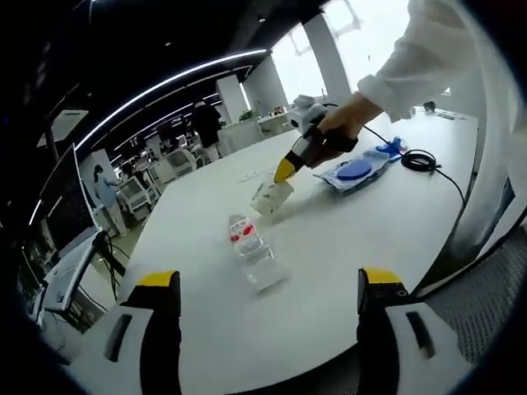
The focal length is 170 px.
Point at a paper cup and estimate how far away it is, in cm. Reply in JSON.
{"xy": [269, 197], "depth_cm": 35.2}
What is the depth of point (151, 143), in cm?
487.0
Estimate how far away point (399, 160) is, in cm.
39.0
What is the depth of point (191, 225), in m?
0.456
